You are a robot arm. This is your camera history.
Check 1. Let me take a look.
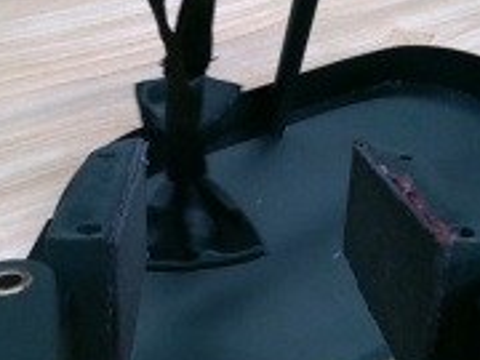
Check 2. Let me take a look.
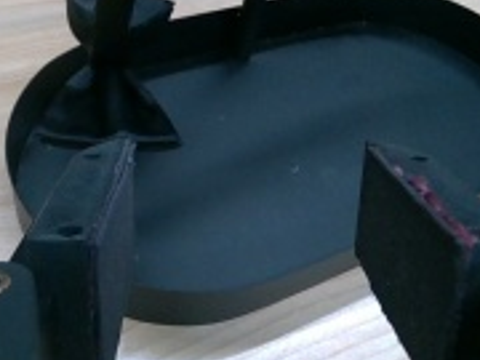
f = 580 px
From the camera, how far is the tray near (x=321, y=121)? 0.321 m
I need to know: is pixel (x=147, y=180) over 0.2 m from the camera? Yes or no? Yes
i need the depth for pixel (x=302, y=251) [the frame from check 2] 0.266 m
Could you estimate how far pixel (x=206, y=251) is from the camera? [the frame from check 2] 0.256 m
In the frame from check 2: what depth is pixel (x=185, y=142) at 0.292 m
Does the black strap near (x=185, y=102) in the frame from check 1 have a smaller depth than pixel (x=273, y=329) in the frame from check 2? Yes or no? Yes
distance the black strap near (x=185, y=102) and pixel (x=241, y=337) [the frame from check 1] 0.116 m
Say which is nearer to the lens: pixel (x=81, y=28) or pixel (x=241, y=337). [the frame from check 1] Pixel (x=241, y=337)
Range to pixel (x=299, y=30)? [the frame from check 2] 0.362 m
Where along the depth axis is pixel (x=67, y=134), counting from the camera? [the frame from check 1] 0.325 m
